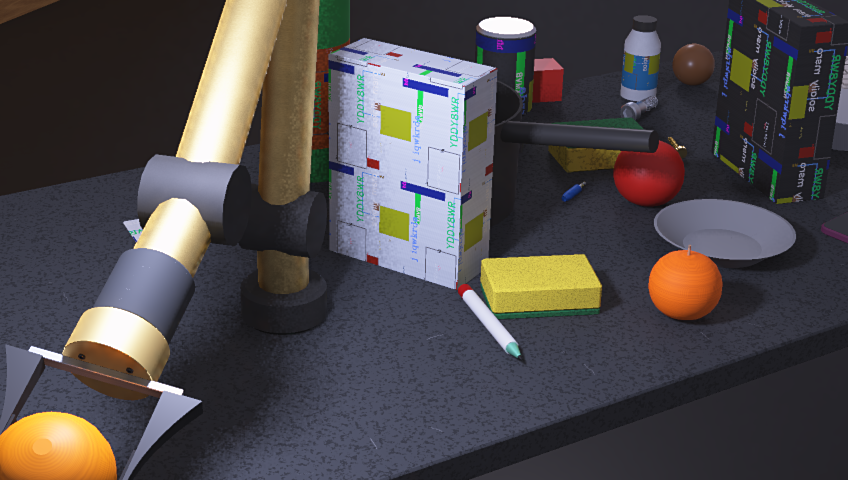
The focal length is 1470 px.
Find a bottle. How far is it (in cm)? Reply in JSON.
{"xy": [641, 60], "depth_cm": 186.5}
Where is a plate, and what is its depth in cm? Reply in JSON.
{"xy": [725, 231], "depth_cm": 153.4}
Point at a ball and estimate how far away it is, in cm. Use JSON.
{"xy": [693, 64], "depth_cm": 191.2}
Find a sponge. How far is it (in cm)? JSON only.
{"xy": [540, 286], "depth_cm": 135.5}
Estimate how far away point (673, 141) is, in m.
1.741
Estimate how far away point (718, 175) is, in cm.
167.8
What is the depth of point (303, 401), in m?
1.227
